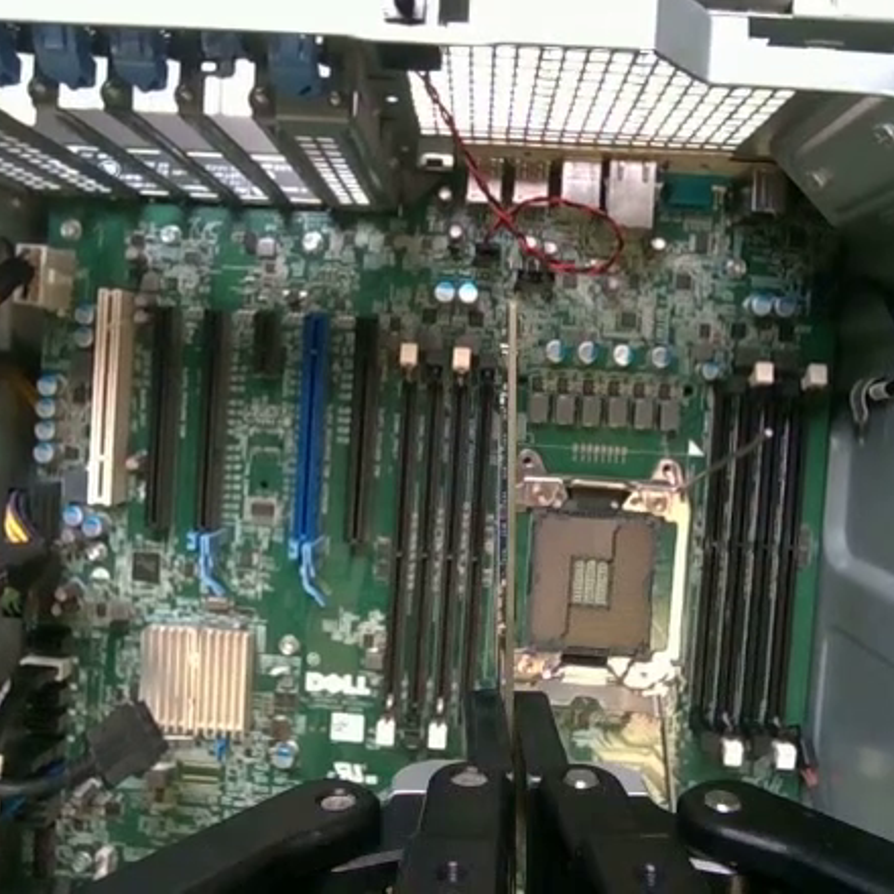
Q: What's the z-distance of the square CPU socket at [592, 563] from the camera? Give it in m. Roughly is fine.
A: Roughly 0.32 metres from the viewpoint.
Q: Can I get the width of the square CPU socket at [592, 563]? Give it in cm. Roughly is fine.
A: That'd be about 5 centimetres.
